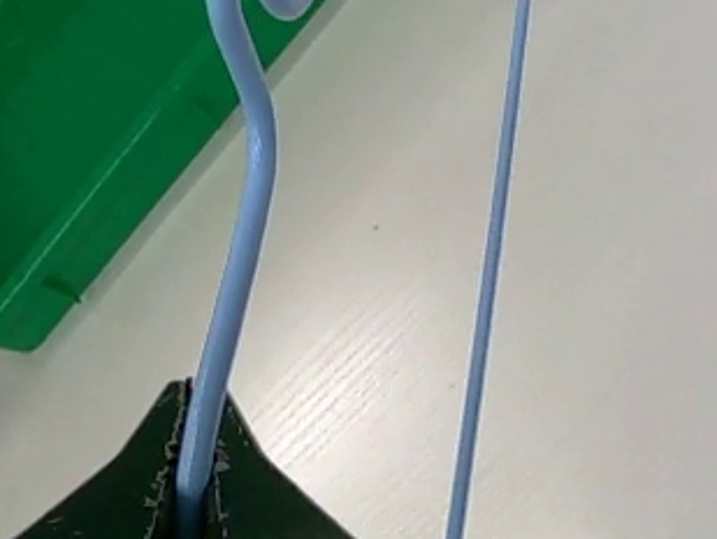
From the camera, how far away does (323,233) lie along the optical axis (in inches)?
18.04

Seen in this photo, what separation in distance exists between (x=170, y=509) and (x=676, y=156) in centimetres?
35.6

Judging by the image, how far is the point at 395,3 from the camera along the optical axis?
0.481 m

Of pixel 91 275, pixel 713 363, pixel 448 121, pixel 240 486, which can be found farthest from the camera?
pixel 91 275

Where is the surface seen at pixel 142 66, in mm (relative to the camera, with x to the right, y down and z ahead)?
(-130, -122, 535)

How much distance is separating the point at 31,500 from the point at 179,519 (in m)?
0.425

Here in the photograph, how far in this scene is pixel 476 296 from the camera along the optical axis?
0.422 m

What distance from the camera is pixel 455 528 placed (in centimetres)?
39.5

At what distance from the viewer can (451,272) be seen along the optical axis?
1.408 feet

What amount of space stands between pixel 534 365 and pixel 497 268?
0.047 metres

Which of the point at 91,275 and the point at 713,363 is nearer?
the point at 713,363

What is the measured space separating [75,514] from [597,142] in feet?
1.205

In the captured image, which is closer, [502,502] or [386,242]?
[502,502]

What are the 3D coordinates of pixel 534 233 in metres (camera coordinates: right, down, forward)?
(0.076, -0.016, 0.420)

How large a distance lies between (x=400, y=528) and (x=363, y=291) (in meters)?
0.111

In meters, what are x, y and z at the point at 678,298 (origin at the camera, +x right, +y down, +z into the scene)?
(0.128, 0.012, 0.392)

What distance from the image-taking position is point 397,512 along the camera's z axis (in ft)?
1.334

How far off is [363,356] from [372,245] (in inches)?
2.15

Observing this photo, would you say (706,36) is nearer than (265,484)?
No

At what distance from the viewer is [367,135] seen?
46.5cm

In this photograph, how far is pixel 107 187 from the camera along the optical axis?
45.6 cm

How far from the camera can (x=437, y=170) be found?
44.6 cm

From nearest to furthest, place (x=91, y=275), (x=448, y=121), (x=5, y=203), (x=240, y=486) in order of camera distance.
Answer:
(x=240, y=486)
(x=448, y=121)
(x=91, y=275)
(x=5, y=203)
